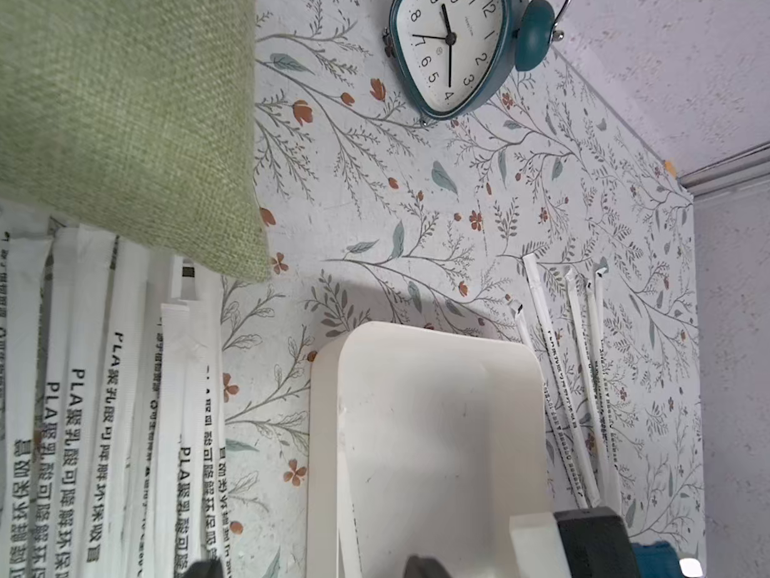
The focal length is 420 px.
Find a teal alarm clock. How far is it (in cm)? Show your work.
Position in the image: (469, 30)
Edge pixels: (385, 47), (548, 47)
Apparent size = 548 - 385 = 163 px
Actual size ~ 10.4 cm
Depth = focal length * actual size / apparent size = 420 * 10.4 / 163 = 26.8 cm
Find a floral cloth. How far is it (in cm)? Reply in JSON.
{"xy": [406, 215], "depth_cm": 30.0}
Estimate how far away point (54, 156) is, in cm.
11.9
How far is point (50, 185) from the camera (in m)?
0.12
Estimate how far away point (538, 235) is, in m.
0.39
